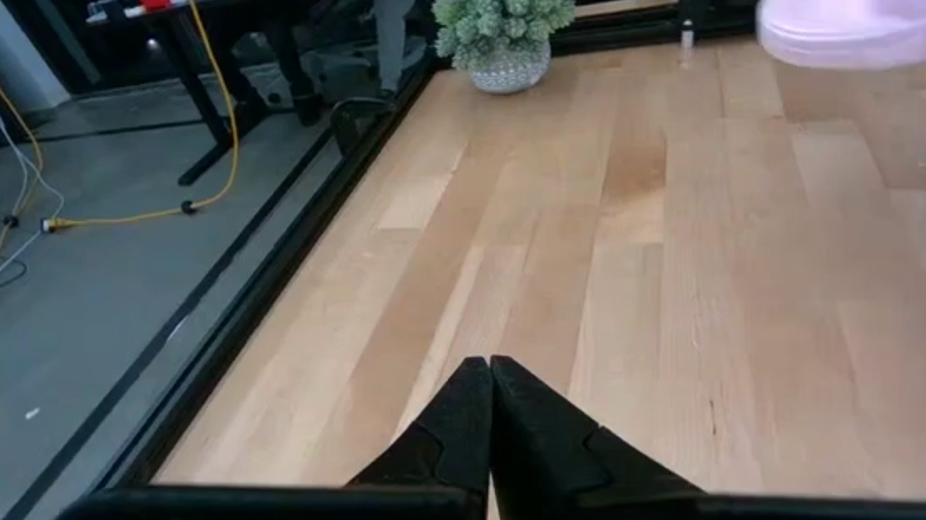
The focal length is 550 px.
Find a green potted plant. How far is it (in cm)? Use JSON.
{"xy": [499, 14], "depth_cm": 53.3}
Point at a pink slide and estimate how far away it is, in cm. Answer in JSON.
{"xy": [839, 22], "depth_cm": 26.9}
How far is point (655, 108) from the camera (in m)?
0.523
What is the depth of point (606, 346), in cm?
33.0
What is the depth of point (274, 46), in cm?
283.2
